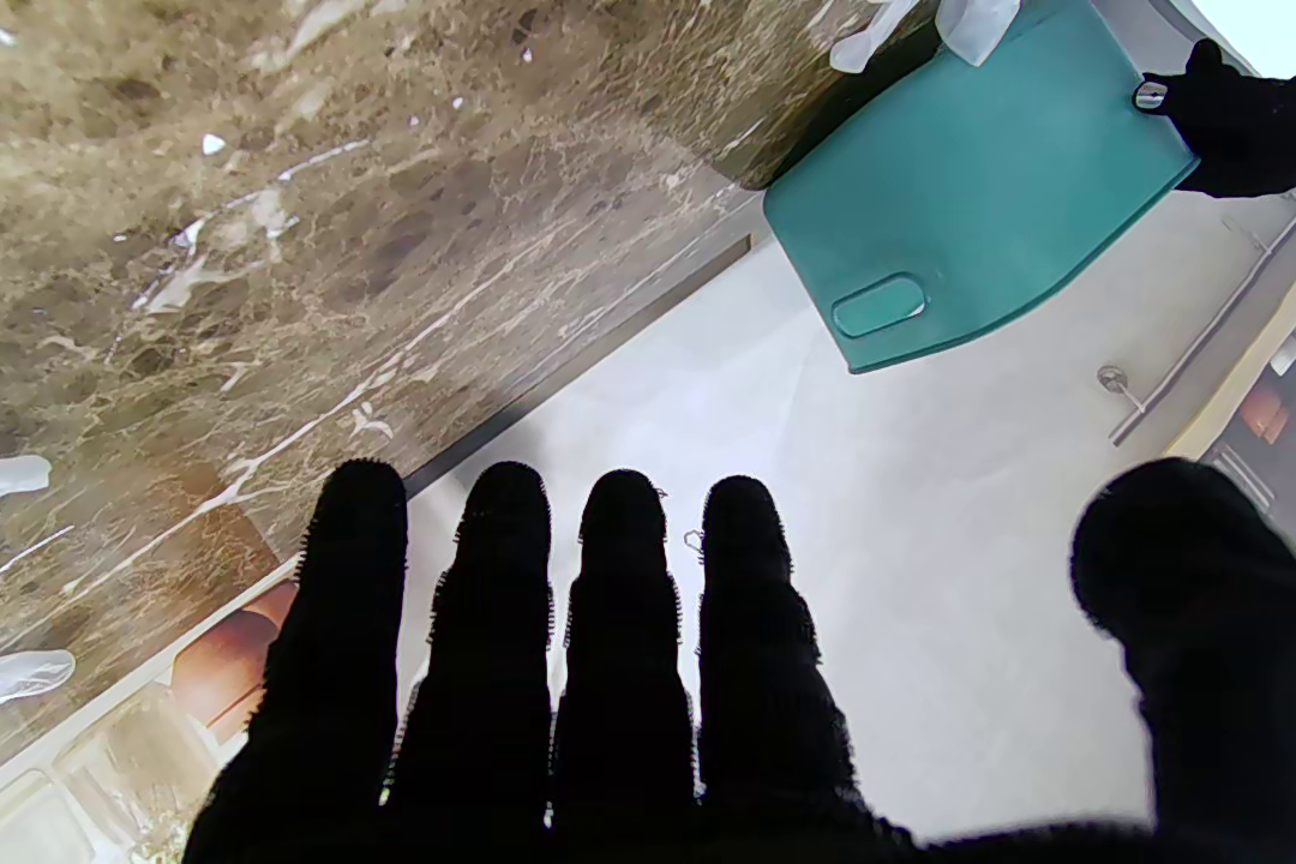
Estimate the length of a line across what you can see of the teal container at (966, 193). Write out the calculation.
Real size ~ 15.5 cm
Edge pixels: (900, 81), (1046, 298)
Size in pixels = sqrt((1046 - 900)**2 + (298 - 81)**2) = 262 px
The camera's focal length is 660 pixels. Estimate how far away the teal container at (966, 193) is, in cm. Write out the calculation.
Distance = focal length * real size / size in pixels = 660 * 15.5 / 262 = 39.0 cm
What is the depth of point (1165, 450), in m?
0.64
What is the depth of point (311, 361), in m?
0.24
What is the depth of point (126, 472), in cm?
21.6
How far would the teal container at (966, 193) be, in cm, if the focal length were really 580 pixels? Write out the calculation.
Distance = focal length * real size / size in pixels = 580 * 15.5 / 262 = 34.3 cm
